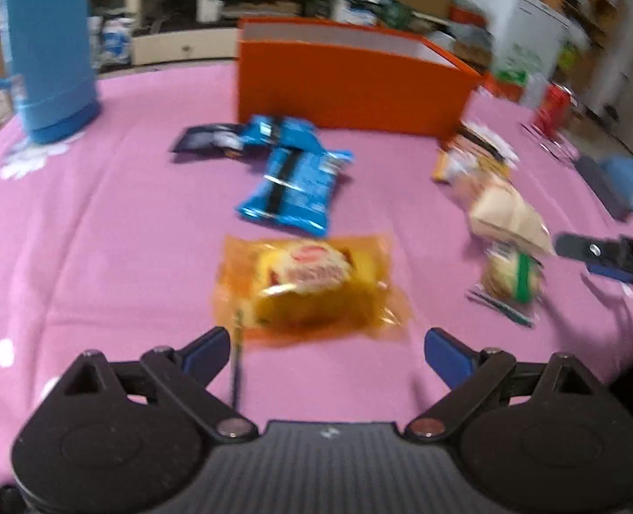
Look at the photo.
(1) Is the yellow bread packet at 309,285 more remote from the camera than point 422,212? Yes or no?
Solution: no
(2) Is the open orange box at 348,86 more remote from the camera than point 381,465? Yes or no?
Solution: yes
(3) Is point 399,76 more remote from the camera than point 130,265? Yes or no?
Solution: yes
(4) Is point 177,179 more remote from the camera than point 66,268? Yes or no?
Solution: yes
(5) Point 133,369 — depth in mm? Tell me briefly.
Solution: Approximately 83mm.
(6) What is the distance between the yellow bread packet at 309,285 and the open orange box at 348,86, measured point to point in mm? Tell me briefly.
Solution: My estimate is 247mm.
